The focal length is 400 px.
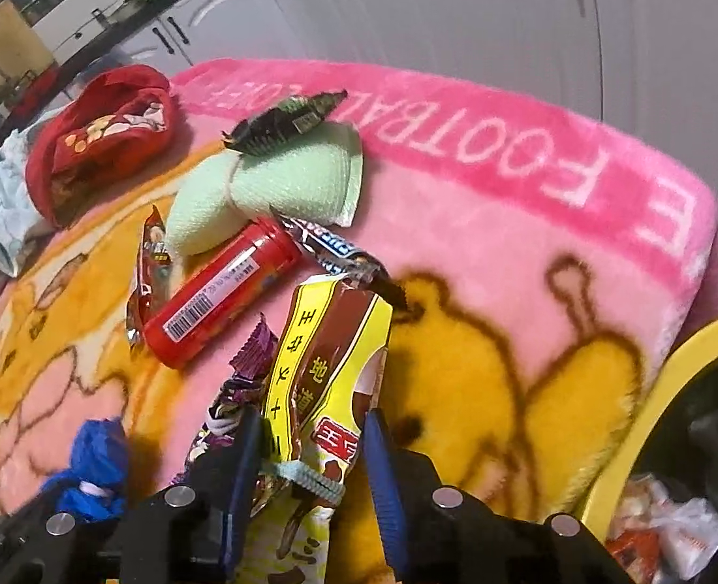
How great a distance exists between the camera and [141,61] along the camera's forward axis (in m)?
1.08

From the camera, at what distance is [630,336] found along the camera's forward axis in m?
0.13

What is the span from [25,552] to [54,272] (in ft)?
1.32

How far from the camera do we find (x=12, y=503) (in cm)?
17.9

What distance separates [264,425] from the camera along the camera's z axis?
0.359 ft

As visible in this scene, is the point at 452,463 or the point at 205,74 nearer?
the point at 452,463

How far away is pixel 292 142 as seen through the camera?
22.0 centimetres

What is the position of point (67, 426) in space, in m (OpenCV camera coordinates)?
(-0.191, 0.087, 0.202)

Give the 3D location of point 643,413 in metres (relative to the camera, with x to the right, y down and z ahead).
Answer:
(0.140, 0.054, 0.151)

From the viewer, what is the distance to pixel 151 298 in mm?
213

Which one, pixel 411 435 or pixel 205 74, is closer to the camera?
pixel 411 435

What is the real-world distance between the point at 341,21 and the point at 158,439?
4.312ft

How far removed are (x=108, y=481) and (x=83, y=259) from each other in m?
0.27

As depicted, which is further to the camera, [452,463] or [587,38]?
[587,38]

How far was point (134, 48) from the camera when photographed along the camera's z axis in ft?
3.40

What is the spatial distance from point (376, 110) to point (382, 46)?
97.7 cm

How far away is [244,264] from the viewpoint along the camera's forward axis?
18.9 cm

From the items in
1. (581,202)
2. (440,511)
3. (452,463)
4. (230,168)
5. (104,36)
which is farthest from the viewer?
(104,36)

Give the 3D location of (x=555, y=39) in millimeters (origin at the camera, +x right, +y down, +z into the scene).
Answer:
(372, -464, 563)

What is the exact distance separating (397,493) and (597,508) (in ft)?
0.41

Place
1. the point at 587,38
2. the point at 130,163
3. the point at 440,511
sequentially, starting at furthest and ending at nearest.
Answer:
1. the point at 587,38
2. the point at 130,163
3. the point at 440,511

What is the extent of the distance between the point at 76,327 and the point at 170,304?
14.4 cm

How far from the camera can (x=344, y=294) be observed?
5.17 inches
